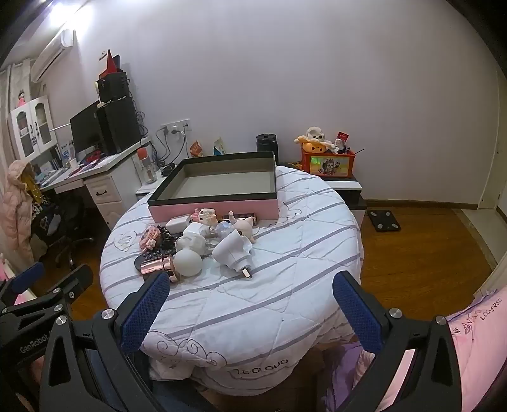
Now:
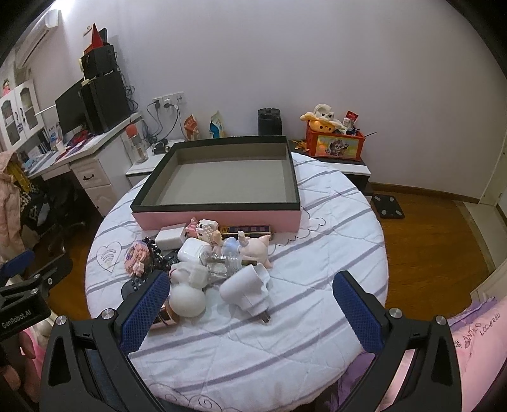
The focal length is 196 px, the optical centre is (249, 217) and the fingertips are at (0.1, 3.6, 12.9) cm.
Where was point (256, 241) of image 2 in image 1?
[243, 221]
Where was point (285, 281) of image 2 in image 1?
[265, 251]
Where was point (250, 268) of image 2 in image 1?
[235, 231]
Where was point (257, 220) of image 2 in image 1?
[245, 208]
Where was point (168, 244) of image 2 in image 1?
[175, 228]
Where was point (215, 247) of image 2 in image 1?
[212, 227]
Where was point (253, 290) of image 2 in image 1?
[237, 247]
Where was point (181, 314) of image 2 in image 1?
[182, 273]
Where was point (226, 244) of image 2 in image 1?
[220, 224]
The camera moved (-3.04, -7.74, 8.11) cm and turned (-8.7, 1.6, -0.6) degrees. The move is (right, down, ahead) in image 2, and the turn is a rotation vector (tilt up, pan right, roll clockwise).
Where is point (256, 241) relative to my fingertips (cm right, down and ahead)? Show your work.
Match in image 1: (243, 221)
Lens distortion: small
Without the rotation = (243, 221) rotated by (8.7, -1.6, 0.6) degrees = (238, 191)
Shift in y = 191 - 241 = -50 px
Pixels from centre = 191 - 217 = -26 px
Depth = (focal length * move down - pixels from centre * move ahead) / shift = (196 * (-7.74) - (-26) * 8.11) / (-50) = (-1517.04 - (-210.86)) / (-50) = -1306.18 / (-50) = 26.1 cm
Right of the camera = (x - centre x) * depth / focal length = (256 - 249) * 26.1 / 196 = 0.9 cm
Down from the camera = (y - centre y) * depth / focal length = (241 - 217) * 26.1 / 196 = 3.2 cm
From the fingertips = (right, down, depth) - fingertips = (0.9, 3.2, 26.1) - (0.1, 3.6, 12.9) = (0.8, -0.4, 13.2) cm
Between the fingers? no
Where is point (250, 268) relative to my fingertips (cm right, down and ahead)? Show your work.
Match in image 1: (235, 231)
Lens distortion: small
Without the rotation = (235, 231) rotated by (8.7, -1.6, 0.6) degrees = (229, 201)
Shift in y = 201 - 268 = -67 px
Pixels from centre = 201 - 217 = -16 px
Depth = (focal length * move down - pixels from centre * move ahead) / shift = (196 * (-7.74) - (-16) * 8.11) / (-67) = (-1517.04 - (-129.76)) / (-67) = -1387.28 / (-67) = 20.7 cm
Right of the camera = (x - centre x) * depth / focal length = (250 - 249) * 20.7 / 196 = 0.1 cm
Down from the camera = (y - centre y) * depth / focal length = (268 - 217) * 20.7 / 196 = 5.4 cm
From the fingertips = (right, down, depth) - fingertips = (0.1, 5.4, 20.7) - (0.1, 3.6, 12.9) = (0.0, 1.8, 7.8) cm
Between the fingers? no
